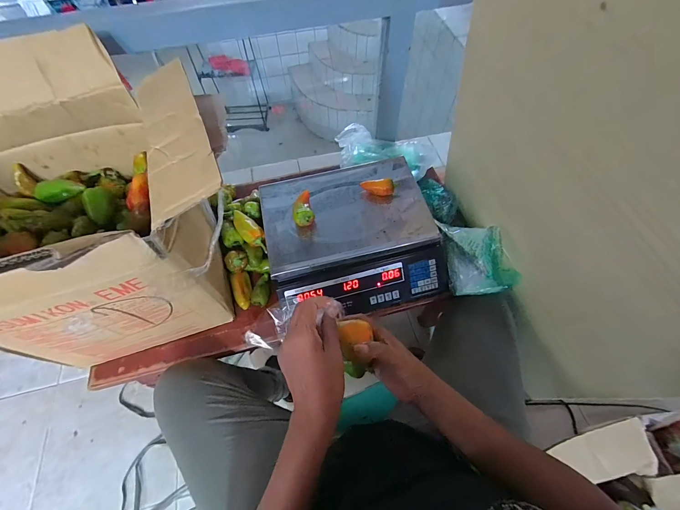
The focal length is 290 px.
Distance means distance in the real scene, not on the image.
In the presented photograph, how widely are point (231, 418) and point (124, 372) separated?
0.266 metres

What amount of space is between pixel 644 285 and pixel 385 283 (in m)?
0.365

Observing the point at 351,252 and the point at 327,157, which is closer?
the point at 351,252

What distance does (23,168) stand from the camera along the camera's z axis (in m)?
0.526

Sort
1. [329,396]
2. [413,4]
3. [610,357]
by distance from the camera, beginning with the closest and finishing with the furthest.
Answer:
[329,396] → [610,357] → [413,4]

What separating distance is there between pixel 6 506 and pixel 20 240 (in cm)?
94.0

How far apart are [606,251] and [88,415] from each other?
4.345 ft

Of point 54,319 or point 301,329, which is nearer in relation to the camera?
point 301,329

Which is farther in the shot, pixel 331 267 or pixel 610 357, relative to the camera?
pixel 331 267

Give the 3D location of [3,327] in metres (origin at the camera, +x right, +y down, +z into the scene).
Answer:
(-0.445, 0.096, 0.386)

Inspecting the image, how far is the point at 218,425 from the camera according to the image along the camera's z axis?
0.458m

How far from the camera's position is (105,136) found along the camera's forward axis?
53.0 cm

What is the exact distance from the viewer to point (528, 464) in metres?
0.325

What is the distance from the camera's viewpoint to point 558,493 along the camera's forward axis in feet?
0.998

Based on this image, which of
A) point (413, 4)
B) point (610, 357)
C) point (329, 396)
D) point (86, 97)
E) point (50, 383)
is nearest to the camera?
point (329, 396)

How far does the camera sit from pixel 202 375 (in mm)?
499

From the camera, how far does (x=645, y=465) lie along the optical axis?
0.566 meters

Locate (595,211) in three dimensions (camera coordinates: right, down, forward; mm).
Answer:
(286, -49, 327)

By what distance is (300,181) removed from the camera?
0.649m

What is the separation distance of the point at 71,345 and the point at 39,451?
726 mm

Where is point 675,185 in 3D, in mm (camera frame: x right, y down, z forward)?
(276, -57, 240)

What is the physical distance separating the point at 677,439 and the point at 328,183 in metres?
0.946

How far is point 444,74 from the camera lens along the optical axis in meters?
0.672
